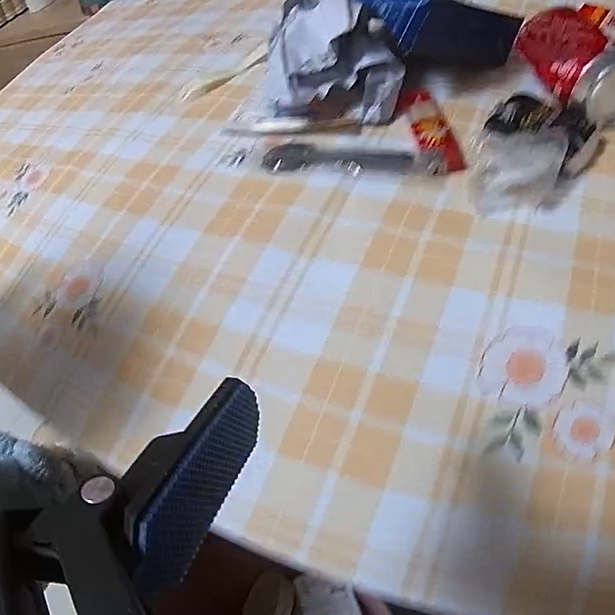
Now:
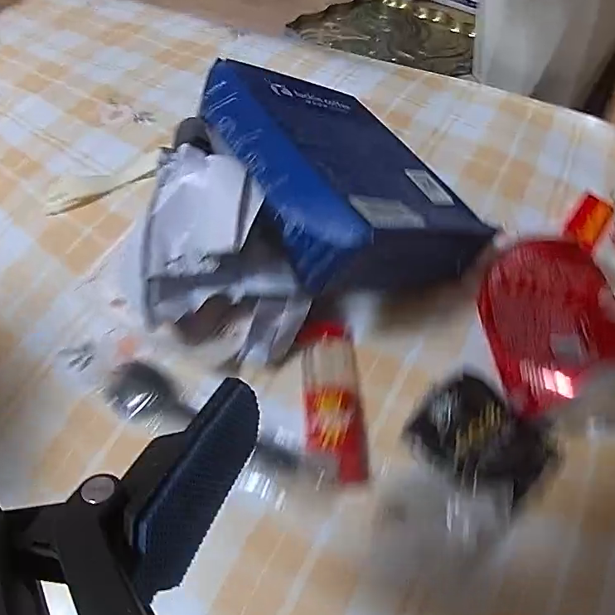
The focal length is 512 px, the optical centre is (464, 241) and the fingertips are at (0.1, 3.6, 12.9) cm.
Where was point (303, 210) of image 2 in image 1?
out of view
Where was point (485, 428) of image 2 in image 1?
[541, 112]
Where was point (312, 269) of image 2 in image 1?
[402, 30]
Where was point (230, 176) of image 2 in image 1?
[336, 0]
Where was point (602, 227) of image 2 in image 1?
[602, 17]
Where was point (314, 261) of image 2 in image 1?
[403, 23]
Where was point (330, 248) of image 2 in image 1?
[412, 10]
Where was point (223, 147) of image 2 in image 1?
out of view
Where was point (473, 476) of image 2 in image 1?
[538, 136]
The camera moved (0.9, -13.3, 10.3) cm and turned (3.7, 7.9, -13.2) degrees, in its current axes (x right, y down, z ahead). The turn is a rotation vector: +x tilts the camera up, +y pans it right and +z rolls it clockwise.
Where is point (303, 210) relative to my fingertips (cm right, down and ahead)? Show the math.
Same point in image 1: out of view, so can't triangulate
Estimated depth ≈ 19.4 cm
Right of the camera ≈ -6.3 cm
Down from the camera ≈ -1.2 cm
Offset = (right, down, depth) - fingertips = (-6.3, -1.2, 19.4) - (0.1, 3.6, 12.9) = (-6.4, -4.8, 6.5) cm
Between the fingers? no
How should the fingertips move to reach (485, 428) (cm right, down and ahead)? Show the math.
Same point in image 1: (541, 112)
Lens distortion: small
Without the rotation = (541, 112) rotated by (-3.7, -7.9, 13.2) degrees = (493, 160)
Shift in y = 160 - 428 = -268 px
Pixels from centre = 160 - 241 = -81 px
Depth = (focal length * move down - pixels from centre * move ahead) / shift = (512 * (-13.3) - (-81) * 10.3) / (-268) = (-6809.6 - (-834.3)) / (-268) = -5975.3 / (-268) = 22.3 cm
Right of the camera ≈ 1.0 cm
Down from the camera ≈ 8.5 cm
Offset = (right, down, depth) - fingertips = (1.0, 8.5, 22.3) - (0.1, 3.6, 12.9) = (0.9, 4.9, 9.4) cm
Between the fingers? no
